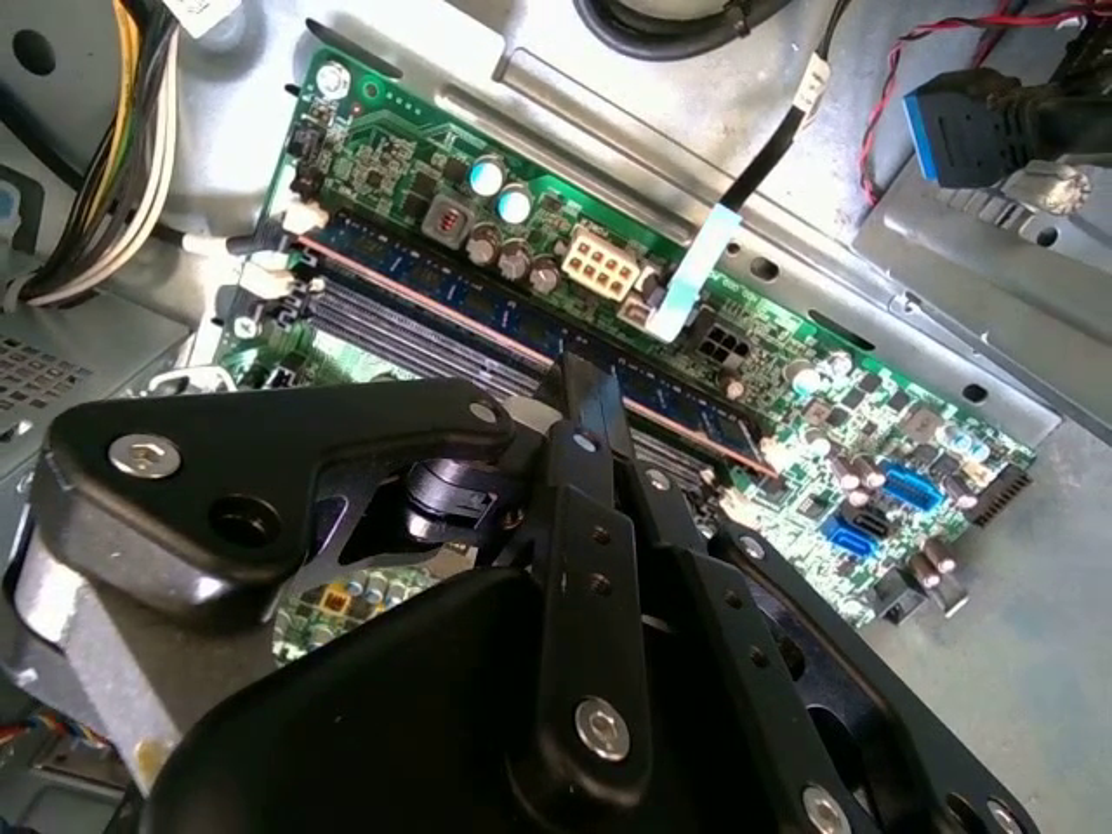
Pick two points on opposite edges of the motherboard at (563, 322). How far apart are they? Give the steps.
Real size ≈ 23.9 cm
Edge pixels: (268, 208), (1014, 496)
Size in the image = sqrt((1014 - 268)^2 + (496 - 208)^2) = 800 px
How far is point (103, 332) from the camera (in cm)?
18.4
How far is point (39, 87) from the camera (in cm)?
17.6
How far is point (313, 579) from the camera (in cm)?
9.1
